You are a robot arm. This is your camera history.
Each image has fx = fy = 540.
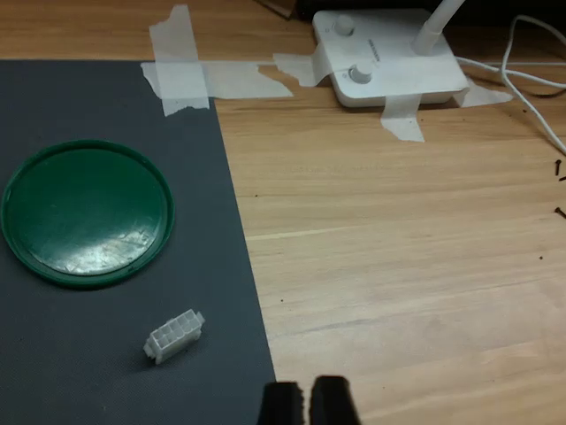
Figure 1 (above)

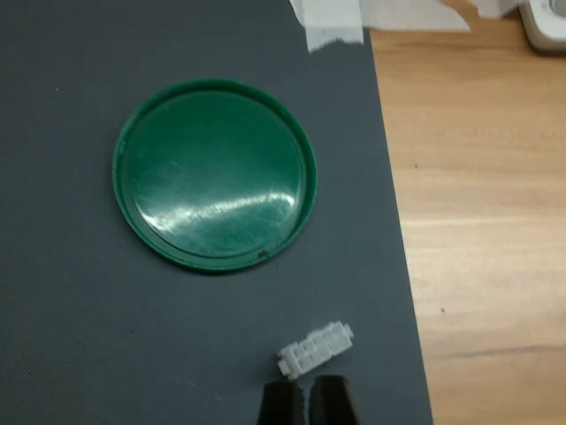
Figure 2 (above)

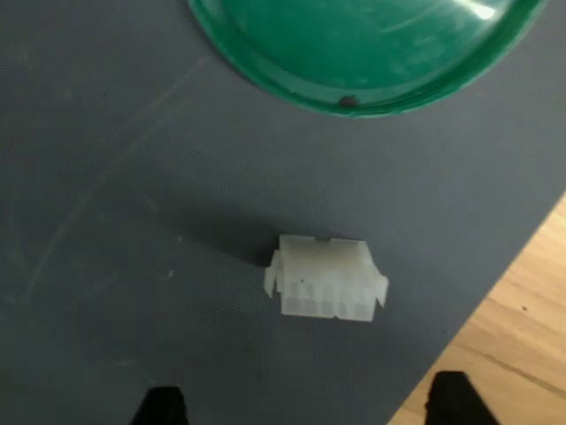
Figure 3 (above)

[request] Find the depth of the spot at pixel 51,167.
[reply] 13.8 centimetres
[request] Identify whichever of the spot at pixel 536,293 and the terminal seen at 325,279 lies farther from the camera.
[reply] the spot at pixel 536,293
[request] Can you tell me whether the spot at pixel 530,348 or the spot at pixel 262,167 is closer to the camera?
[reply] the spot at pixel 262,167
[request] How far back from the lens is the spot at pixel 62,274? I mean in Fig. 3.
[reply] 14.9 centimetres
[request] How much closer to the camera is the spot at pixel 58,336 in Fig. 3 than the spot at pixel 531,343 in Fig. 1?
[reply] 17.4 centimetres
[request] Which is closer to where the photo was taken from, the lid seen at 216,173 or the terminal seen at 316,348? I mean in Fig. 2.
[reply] the terminal
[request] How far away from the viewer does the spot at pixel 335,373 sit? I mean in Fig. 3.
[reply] 16.4 centimetres
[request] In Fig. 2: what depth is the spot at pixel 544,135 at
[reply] 27.6 centimetres
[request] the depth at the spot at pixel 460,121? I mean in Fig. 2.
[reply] 27.0 centimetres
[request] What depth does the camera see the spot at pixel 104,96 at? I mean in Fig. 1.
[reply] 33.4 centimetres
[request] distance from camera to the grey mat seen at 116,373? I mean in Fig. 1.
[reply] 25.8 centimetres
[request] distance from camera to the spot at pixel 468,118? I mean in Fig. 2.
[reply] 27.1 centimetres
